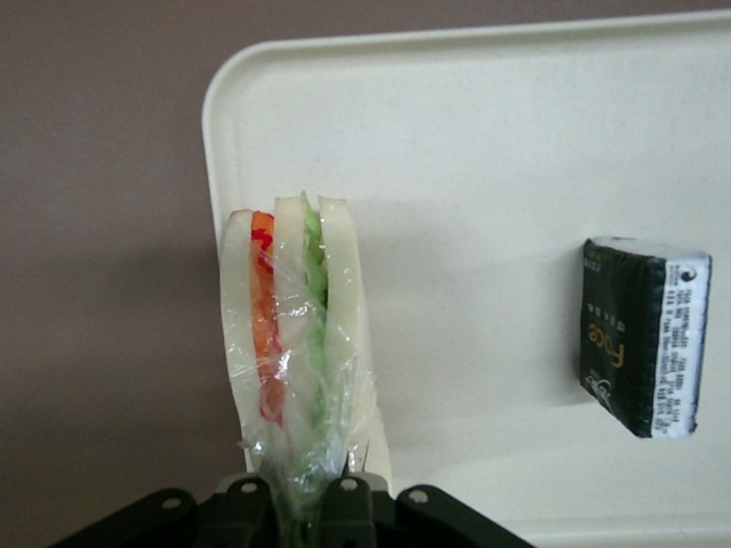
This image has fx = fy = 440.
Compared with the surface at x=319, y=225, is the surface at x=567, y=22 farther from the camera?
Yes.
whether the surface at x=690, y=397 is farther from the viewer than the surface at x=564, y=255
No.
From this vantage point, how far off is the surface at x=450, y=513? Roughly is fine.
0.10m.
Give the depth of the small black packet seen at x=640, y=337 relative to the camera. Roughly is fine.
0.16m.
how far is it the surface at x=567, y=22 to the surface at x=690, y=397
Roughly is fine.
0.17m.
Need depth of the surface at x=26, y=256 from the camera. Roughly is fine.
0.22m.
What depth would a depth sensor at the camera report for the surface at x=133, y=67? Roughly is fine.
0.20m.
